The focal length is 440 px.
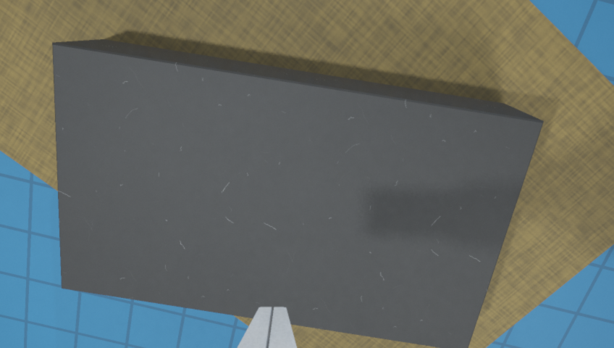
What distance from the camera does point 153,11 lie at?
0.761 feet

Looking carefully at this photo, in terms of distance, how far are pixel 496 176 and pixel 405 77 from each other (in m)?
0.072

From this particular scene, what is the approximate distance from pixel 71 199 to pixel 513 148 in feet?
0.695

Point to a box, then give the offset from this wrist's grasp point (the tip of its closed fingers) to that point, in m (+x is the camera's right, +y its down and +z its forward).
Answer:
(282, 191), offset (-0.002, -0.035, 0.076)

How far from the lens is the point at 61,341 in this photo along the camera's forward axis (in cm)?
30.6

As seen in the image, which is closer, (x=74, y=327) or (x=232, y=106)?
(x=232, y=106)

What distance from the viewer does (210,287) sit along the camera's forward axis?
0.752 feet

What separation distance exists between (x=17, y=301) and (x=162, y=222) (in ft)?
0.525

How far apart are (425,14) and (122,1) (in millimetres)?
159

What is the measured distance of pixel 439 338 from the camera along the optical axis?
0.764ft

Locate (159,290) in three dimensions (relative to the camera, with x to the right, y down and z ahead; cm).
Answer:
(-7.8, 6.1, 23.1)

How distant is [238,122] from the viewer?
0.200 m

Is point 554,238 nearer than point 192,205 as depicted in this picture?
No

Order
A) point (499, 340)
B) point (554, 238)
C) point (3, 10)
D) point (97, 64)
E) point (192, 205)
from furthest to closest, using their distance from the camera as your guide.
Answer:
point (499, 340)
point (554, 238)
point (3, 10)
point (192, 205)
point (97, 64)

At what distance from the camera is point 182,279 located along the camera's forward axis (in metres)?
0.228

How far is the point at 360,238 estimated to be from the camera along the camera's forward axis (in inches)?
8.50

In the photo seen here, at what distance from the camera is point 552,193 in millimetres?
254

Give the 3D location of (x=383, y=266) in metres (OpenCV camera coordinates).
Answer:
(0.038, 0.046, 0.220)
